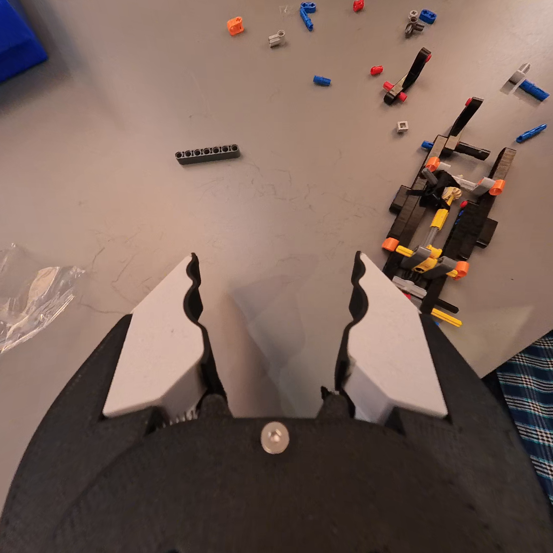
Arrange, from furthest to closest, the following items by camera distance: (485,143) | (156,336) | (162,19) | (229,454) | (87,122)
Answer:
(162,19) → (87,122) → (485,143) → (156,336) → (229,454)

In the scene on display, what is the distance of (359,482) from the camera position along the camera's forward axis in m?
0.043

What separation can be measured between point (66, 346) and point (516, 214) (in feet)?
1.202

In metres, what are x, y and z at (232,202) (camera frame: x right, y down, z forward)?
(-0.037, -0.063, 0.197)

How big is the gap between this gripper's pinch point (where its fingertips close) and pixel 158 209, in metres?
0.119

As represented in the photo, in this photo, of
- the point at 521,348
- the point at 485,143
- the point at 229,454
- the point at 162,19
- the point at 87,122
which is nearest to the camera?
the point at 229,454

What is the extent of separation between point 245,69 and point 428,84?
0.561 ft

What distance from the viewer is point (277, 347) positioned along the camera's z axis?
0.565 ft

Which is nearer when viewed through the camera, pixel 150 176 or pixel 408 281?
pixel 408 281

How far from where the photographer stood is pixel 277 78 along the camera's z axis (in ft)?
0.722

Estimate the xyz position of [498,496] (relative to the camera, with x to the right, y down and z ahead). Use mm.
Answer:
(43, 42, 44)

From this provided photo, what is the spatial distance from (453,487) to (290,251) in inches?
6.18

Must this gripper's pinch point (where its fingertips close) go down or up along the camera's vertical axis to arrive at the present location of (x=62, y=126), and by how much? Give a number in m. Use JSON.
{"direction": "up", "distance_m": 0.127}

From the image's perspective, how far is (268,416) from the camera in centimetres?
16.3

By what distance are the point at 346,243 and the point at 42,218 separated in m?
0.260

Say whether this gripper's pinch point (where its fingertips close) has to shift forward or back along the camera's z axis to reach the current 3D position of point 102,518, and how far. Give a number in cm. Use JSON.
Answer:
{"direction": "back", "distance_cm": 11.3}

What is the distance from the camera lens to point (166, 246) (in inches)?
7.55

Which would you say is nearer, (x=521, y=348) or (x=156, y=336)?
(x=156, y=336)

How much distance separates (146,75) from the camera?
0.227 metres

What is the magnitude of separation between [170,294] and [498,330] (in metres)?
0.219

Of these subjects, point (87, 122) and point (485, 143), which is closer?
point (485, 143)

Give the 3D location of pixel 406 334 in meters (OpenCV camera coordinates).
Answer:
(0.043, 0.019, 0.078)

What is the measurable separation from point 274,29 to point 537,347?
38.2 centimetres

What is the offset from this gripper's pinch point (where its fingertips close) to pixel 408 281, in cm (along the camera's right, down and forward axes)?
(9.5, 1.9, 1.5)

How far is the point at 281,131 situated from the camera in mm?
209

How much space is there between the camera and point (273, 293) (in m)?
0.180

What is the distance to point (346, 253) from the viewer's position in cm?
18.4
